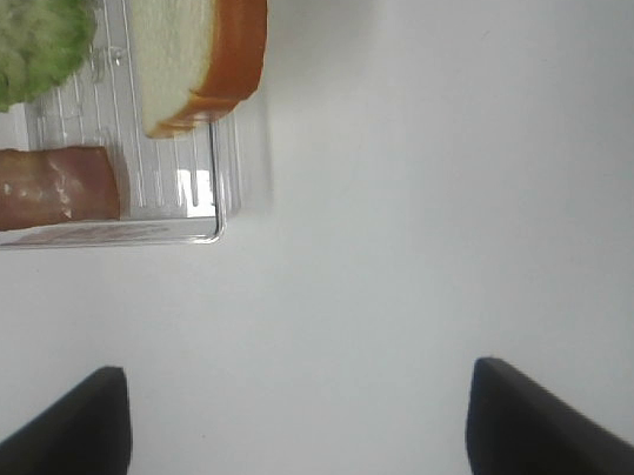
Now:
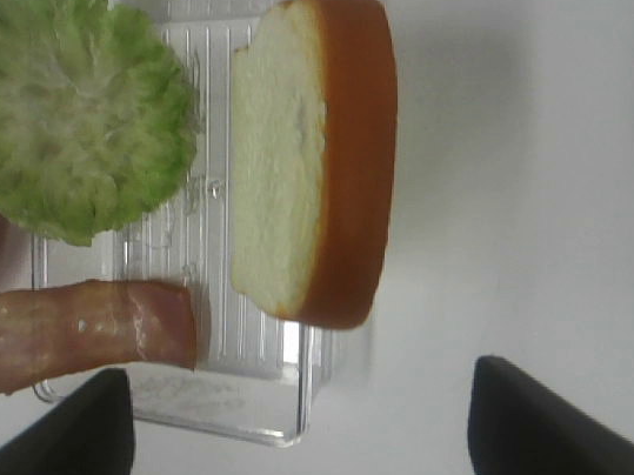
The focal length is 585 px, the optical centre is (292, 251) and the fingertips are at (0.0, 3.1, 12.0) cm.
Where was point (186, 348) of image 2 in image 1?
[109, 201]
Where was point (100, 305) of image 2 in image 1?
[22, 173]
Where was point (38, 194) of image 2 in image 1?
out of view
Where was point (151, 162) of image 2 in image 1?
[54, 38]
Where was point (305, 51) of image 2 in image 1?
out of view
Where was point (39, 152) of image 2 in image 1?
out of view
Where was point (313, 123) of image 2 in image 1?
out of view
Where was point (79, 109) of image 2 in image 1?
out of view
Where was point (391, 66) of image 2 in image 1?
out of view
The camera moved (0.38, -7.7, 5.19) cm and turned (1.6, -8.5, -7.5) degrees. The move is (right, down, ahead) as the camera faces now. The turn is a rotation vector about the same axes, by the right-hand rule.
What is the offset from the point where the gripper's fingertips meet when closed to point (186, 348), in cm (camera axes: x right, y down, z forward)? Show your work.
In image 1: (109, 201)
Lens distortion: small
Without the rotation = (109, 201) rotated by (-1.6, 8.5, 7.5) degrees = (207, 202)
Parallax in y = 202 - 348 = -146 px
Pixels from centre = 202 - 251 = -49 px
Depth = (focal length * move down - pixels from centre * move ahead) / parallax = (585 * (-7.7) - (-49) * 5.19) / (-146) = (-4504.5 - (-254.31)) / (-146) = -4250.19 / (-146) = 29.1 cm
Right of the camera = (x - centre x) * depth / focal length = (186 - 292) * 29.1 / 585 = -5.3 cm
Down from the camera = (y - centre y) * depth / focal length = (348 - 251) * 29.1 / 585 = 4.8 cm
Offset = (right, down, depth) - fingertips = (-5.3, 4.8, 29.1) - (0.0, 3.1, 12.0) = (-5.3, 1.7, 17.1) cm
Between the fingers? no
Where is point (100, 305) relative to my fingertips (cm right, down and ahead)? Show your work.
In image 1: (22, 173)
Lens distortion: small
Without the rotation = (22, 173) rotated by (-1.6, 8.5, 7.5) degrees = (132, 166)
Parallax in y = 166 - 305 = -139 px
Pixels from centre = 166 - 251 = -85 px
Depth = (focal length * move down - pixels from centre * move ahead) / parallax = (585 * (-7.7) - (-85) * 5.19) / (-139) = (-4504.5 - (-441.15)) / (-139) = -4063.35 / (-139) = 29.2 cm
Right of the camera = (x - centre x) * depth / focal length = (100 - 292) * 29.2 / 585 = -9.6 cm
Down from the camera = (y - centre y) * depth / focal length = (305 - 251) * 29.2 / 585 = 2.7 cm
Offset = (right, down, depth) - fingertips = (-9.6, 2.7, 29.2) - (0.0, 3.1, 12.0) = (-9.6, -0.4, 17.2) cm
Between the fingers? no
